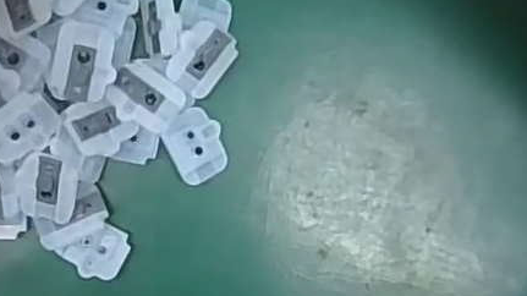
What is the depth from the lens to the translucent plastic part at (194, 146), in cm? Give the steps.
Edges: (181, 112), (216, 176)
True span across the view ≈ 2.2 cm
Span in the image = √((216 − 181)² + (176 − 112)²) = 73 px
Focal length ≈ 750 px
Depth = focal length × true span ÷ span in the image = 750 × 2.2 ÷ 73 = 22.6 cm
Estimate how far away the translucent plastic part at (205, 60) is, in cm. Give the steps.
Edges: (225, 30), (180, 90)
True span across the view ≈ 2.2 cm
Span in the image = √((225 − 180)² + (90 − 30)²) = 75 px
Depth = focal length × true span ÷ span in the image = 750 × 2.2 ÷ 75 = 22.0 cm
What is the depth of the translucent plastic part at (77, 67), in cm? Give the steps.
Edges: (73, 19), (73, 104)
True span across the view ≈ 2.4 cm
Span in the image = 104 − 19 = 85 px
Depth = focal length × true span ÷ span in the image = 750 × 2.4 ÷ 85 = 21.2 cm
